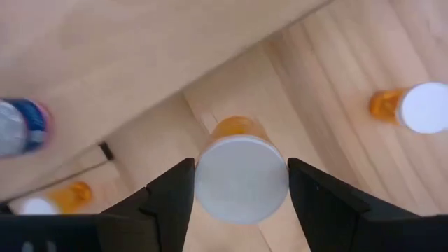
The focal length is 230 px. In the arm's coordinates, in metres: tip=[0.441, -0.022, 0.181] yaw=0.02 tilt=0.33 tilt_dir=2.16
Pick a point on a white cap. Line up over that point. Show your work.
White cap: at (241, 180)
Spot straight below the gripper: (244, 166)
Gap right in the picture ≈ -0.002 m
Gap up in the picture ≈ -0.007 m
Picture right, in the arm's axes = (cos(yaw), sin(yaw)) = (cos(0.02), sin(0.02)) = (1.000, 0.020)
Picture up, in the arm's axes = (-sin(yaw), cos(yaw)) = (-0.020, 1.000)
Move = gap right · picture right + gap up · picture up = -0.002 · (1.000, 0.020) + (-0.007) · (-0.020, 1.000) = (-0.002, -0.007) m
New position = tip + move = (0.441, -0.022) + (-0.002, -0.007) = (0.439, -0.029) m
Distance to move = √((-0.002)² + (-0.007)²) = 0.007 m
Lined up already (within 0.02 m)? 0.007 < 0.02, so yes
